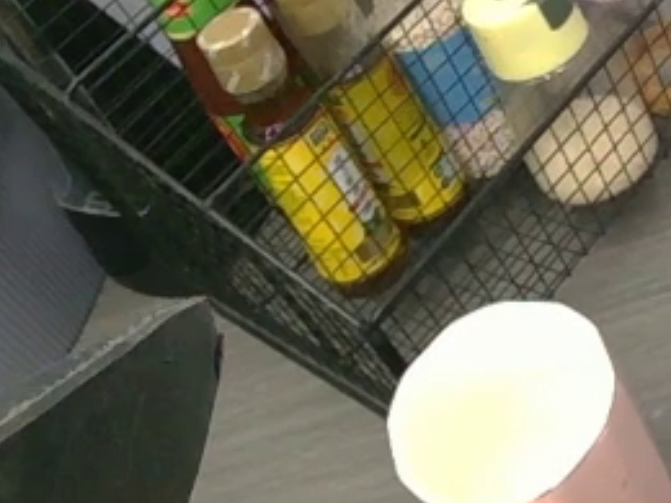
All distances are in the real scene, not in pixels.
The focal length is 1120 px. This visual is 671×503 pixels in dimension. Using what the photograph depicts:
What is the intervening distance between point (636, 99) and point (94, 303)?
1.218 ft

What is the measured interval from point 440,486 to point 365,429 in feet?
0.61

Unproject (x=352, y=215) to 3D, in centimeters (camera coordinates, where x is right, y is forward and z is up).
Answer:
(1.0, 52.0, 1.7)

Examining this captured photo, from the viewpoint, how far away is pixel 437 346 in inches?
15.91

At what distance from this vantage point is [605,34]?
19.00 inches

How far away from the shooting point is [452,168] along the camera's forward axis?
21.52 inches

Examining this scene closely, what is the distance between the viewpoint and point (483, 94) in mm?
530

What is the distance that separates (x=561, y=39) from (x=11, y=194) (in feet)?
1.13

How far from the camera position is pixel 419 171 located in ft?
1.75

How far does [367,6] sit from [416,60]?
0.113 feet

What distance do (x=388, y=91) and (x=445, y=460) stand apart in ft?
0.65

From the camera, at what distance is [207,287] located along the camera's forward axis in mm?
665

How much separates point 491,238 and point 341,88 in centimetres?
12.9

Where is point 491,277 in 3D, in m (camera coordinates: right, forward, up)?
(0.079, 0.551, -0.013)

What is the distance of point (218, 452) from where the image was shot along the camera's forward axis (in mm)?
589

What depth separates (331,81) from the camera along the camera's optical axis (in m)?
0.47

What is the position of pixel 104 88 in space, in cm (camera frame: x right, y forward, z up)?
(-11.9, 62.5, 8.7)

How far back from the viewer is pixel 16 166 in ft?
2.20
